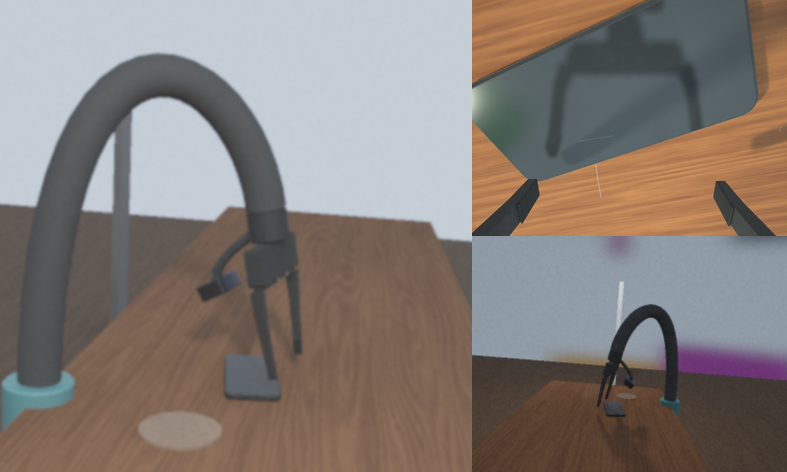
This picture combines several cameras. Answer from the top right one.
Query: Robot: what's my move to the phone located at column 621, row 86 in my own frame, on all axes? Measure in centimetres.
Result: You'd move 0.2 cm to the left, 6.0 cm up and 0.5 cm forward.
